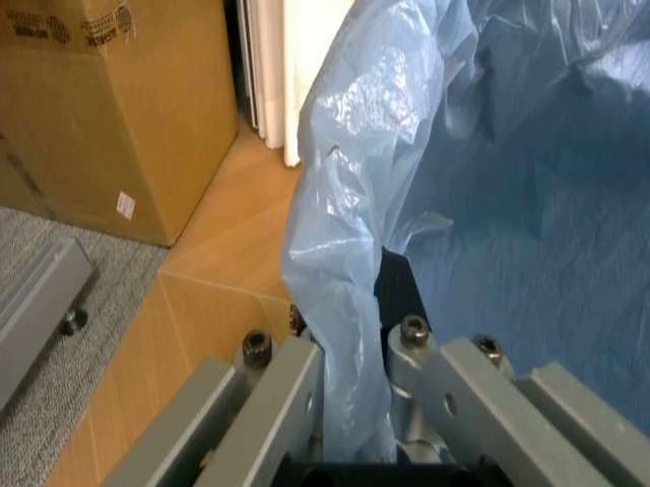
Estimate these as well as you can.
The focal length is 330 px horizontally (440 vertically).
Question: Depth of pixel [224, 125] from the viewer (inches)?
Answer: around 30.1 in

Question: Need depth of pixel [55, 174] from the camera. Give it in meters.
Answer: around 0.568 m

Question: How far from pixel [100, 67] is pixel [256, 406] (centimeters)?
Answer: around 50.3 cm

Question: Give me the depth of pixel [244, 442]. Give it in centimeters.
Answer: around 6.3 cm

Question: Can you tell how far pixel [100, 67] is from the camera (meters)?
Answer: around 0.433 m

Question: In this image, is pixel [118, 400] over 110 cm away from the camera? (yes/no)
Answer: no

